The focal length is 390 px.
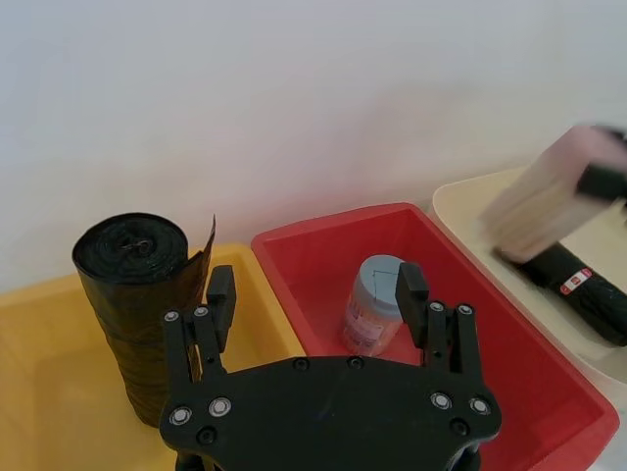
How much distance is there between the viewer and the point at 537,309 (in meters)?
0.444

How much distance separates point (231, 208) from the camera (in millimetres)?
351

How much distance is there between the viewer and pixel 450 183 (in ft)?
1.631

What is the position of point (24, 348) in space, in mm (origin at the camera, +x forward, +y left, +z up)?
(274, 207, -80)

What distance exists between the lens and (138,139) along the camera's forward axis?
269 millimetres

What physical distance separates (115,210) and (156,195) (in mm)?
32

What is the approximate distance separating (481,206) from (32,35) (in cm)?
48.3

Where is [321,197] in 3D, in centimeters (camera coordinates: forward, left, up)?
(40.0, -1.0, 4.1)

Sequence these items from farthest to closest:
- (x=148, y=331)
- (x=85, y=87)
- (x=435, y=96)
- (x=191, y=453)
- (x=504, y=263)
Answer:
(x=504, y=263), (x=435, y=96), (x=85, y=87), (x=148, y=331), (x=191, y=453)

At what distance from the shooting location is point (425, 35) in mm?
329

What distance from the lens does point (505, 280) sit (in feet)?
1.556

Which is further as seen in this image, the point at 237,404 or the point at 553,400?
the point at 553,400

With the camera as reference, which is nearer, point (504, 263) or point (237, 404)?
point (237, 404)

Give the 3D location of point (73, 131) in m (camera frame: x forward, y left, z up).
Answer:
(0.246, 0.153, 0.068)

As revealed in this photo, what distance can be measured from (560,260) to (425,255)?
171mm

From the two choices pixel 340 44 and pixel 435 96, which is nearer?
pixel 340 44

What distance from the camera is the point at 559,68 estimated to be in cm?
44.8

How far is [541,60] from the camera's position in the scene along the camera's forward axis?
424 mm

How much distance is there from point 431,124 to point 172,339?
35.7cm

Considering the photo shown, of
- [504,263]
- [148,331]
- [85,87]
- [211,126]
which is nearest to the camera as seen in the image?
[148,331]

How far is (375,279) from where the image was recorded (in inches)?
12.15

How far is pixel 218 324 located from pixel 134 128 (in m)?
0.178

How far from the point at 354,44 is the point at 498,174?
0.965 feet
